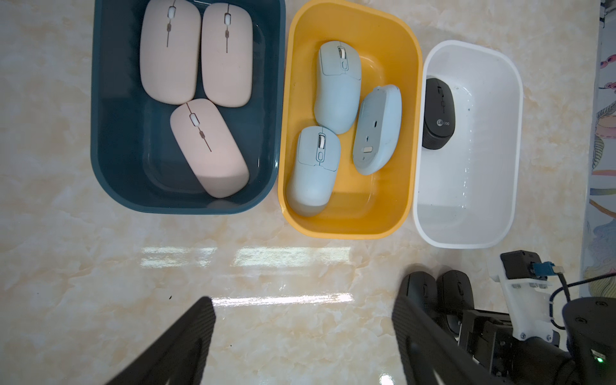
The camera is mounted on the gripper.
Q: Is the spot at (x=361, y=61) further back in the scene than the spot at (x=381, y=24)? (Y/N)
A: Y
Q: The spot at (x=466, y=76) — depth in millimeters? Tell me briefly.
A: Somewhere near 330 mm.
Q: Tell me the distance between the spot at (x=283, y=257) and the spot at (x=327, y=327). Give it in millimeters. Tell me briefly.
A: Estimated: 117 mm.
